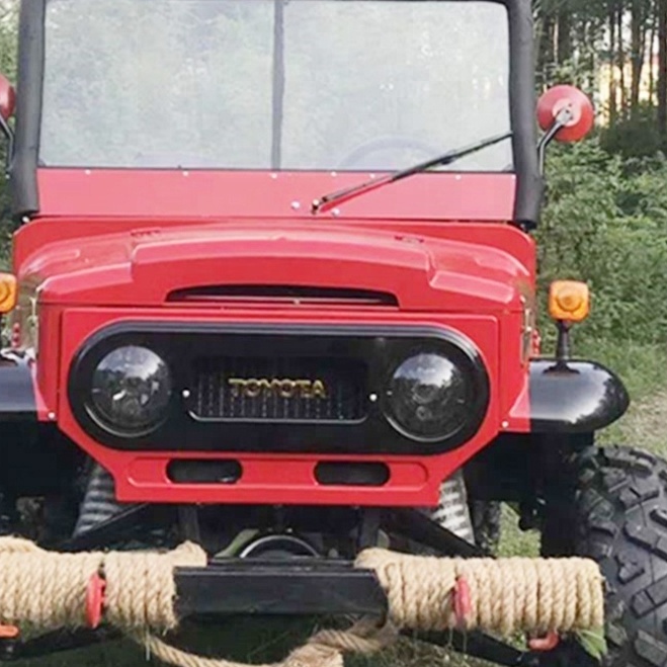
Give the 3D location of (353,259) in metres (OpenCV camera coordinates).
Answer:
(0.04, -0.16, 3.21)

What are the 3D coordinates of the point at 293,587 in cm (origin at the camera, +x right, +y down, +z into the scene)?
(-8, 52, 309)

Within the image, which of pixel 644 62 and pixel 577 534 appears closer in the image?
pixel 577 534

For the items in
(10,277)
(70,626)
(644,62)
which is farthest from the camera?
(644,62)

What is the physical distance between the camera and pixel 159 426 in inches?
124

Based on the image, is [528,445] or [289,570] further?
[528,445]

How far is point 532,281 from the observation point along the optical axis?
4.01 meters

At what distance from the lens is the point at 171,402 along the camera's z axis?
10.3ft

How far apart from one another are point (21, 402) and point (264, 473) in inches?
22.6

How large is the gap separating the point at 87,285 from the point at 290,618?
1082 millimetres

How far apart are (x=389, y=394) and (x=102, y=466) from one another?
2.11 ft

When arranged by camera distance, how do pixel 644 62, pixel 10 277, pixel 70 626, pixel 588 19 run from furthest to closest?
pixel 644 62, pixel 588 19, pixel 10 277, pixel 70 626

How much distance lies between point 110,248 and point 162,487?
27.0 inches

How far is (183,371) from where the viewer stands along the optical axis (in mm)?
3139

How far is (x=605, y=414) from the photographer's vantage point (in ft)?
11.4

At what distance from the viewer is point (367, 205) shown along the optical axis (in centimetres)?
405

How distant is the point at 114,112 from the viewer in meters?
4.20

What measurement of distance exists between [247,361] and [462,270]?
56cm

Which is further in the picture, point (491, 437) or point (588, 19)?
point (588, 19)

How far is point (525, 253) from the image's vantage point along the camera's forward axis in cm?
411

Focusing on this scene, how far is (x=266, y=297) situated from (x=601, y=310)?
9225 millimetres

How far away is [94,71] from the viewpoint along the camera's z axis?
13.9 ft

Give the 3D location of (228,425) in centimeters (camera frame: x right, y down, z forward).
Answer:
(-22, 19, 317)
